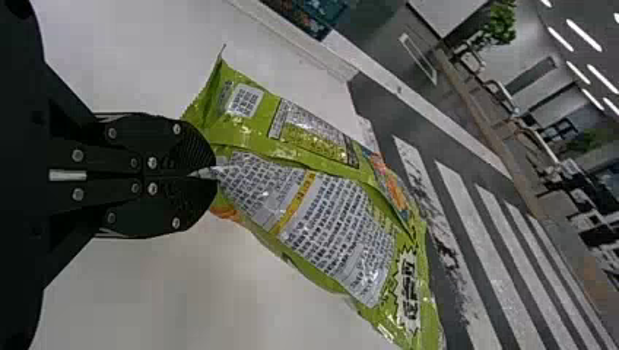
Work out whether the spot at pixel (x=431, y=110) or the spot at pixel (x=416, y=67) is the more distant one. Answer in a sentence. The spot at pixel (x=416, y=67) is deeper.
How much farther than the spot at pixel (x=121, y=16) is the spot at pixel (x=473, y=126) from the camera? Tell me briefly. 5.67m behind.
Is the spot at pixel (x=548, y=199) less than 10m out from the lens? Write 1 for yes and 0 for no. 1
